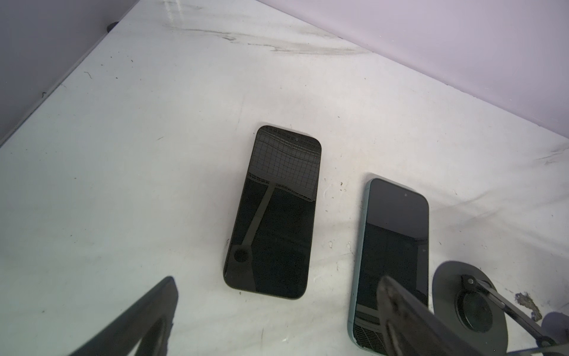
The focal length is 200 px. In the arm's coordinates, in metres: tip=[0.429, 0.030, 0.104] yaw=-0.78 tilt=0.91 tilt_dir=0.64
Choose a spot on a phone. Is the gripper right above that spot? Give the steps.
Phone: pixel (394, 227)
Spot straight below the gripper: (258, 284)
Error right in the picture ≈ 0.137 m
Error up in the picture ≈ 0.047 m
Picture right, in the arm's axes = (cos(yaw), sin(yaw)) = (cos(-0.78), sin(-0.78)) = (0.711, -0.703)
Picture up, in the arm's axes = (-sin(yaw), cos(yaw)) = (0.703, 0.711)
Move = error right × picture right + error up × picture up = 0.137 × (0.711, -0.703) + 0.047 × (0.703, 0.711) = (0.130, -0.063) m
Target = tip + move = (0.429, 0.030) + (0.130, -0.063) = (0.559, -0.033) m
Length of the move = √(0.130² + (-0.063)²) = 0.144 m
Lined up (within 0.02 m)? 0.144 ≥ 0.02, so no
